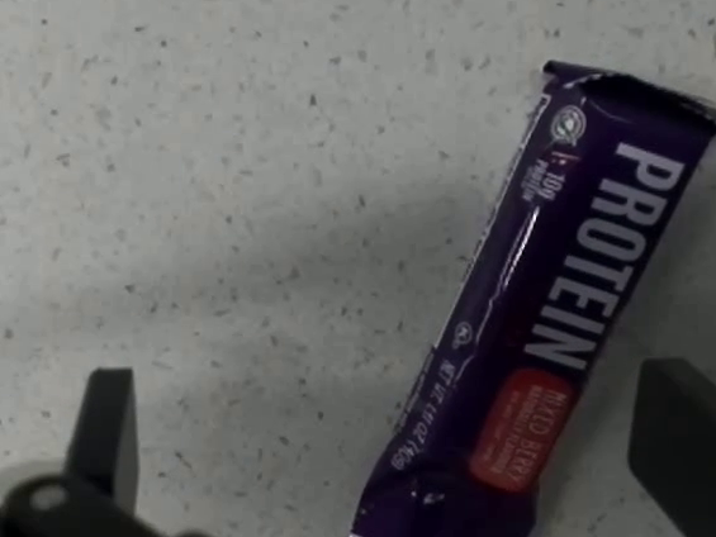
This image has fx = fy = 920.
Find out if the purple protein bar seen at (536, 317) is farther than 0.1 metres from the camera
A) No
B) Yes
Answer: B
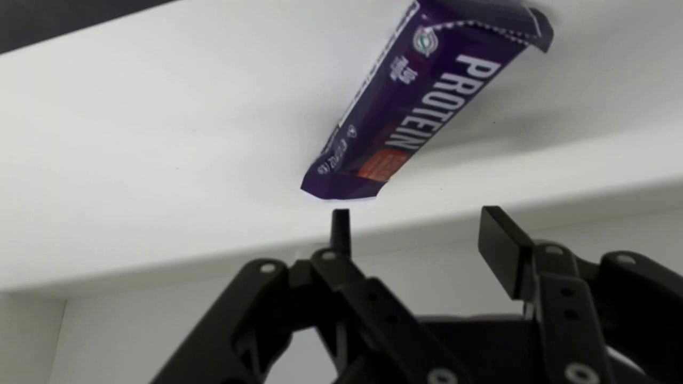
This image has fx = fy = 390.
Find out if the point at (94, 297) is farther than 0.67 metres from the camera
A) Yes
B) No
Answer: B
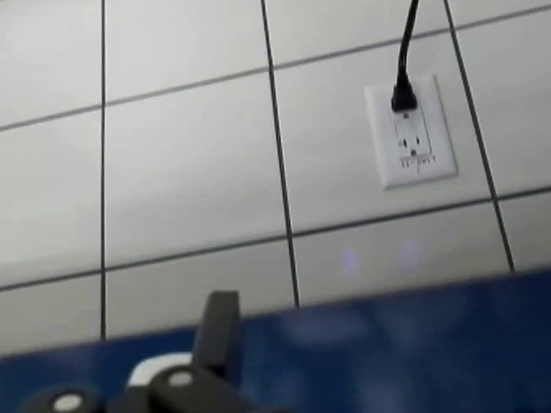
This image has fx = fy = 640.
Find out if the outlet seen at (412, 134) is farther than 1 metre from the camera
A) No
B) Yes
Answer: A
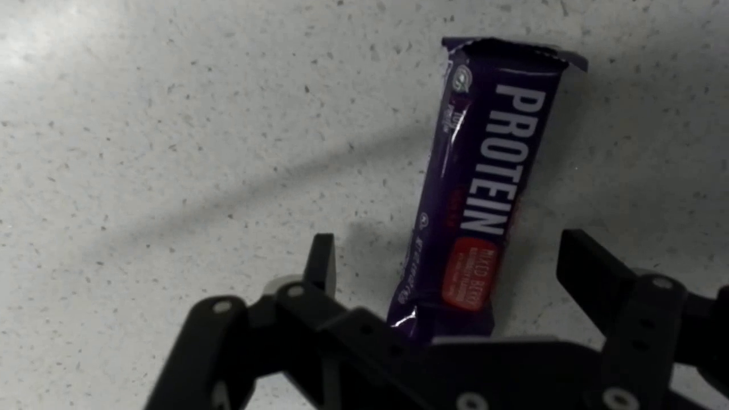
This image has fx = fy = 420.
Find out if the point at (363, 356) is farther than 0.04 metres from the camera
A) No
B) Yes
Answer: B
